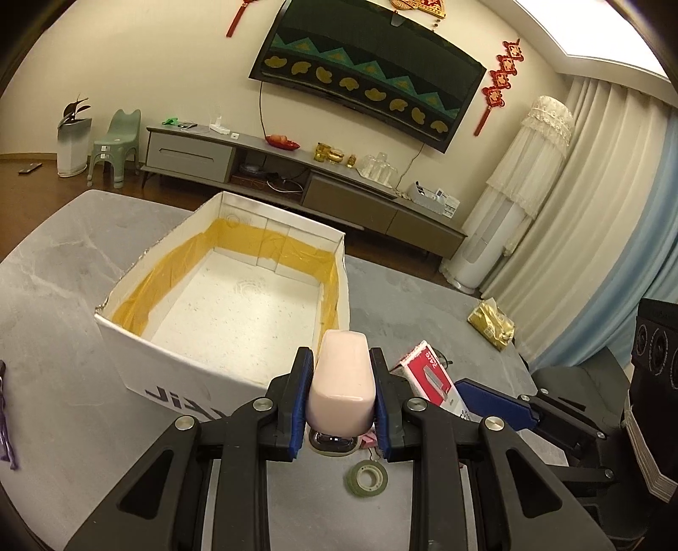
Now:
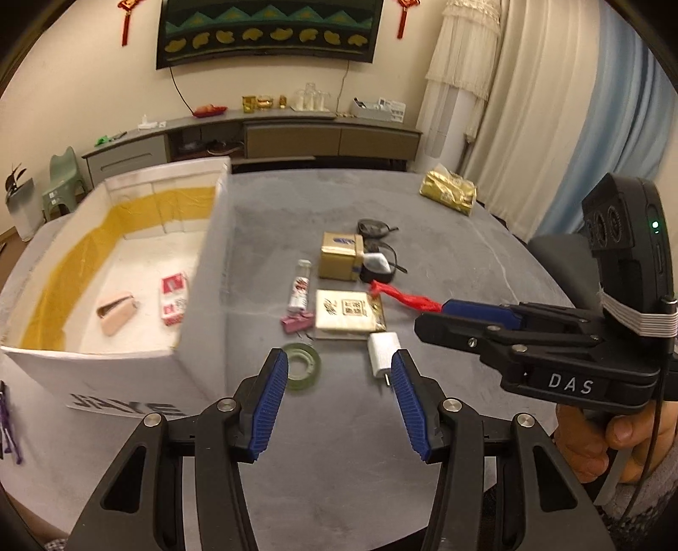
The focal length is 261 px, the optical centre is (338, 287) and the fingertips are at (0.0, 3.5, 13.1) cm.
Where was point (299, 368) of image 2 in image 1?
[367, 480]
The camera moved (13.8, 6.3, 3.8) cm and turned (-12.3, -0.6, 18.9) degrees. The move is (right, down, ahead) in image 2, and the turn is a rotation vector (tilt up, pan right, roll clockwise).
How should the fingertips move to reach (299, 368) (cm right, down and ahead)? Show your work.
Same point in image 1: (367, 480)
Lens distortion: too large to triangulate
Estimated depth ~ 24.8 cm
Right of the camera ~ -3.9 cm
Down from the camera ~ 8.0 cm
From the fingertips = (right, down, depth) - fingertips = (-3.9, 8.0, 24.8) - (0.0, 3.5, 13.1) = (-3.9, 4.5, 11.7) cm
Between the fingers? no
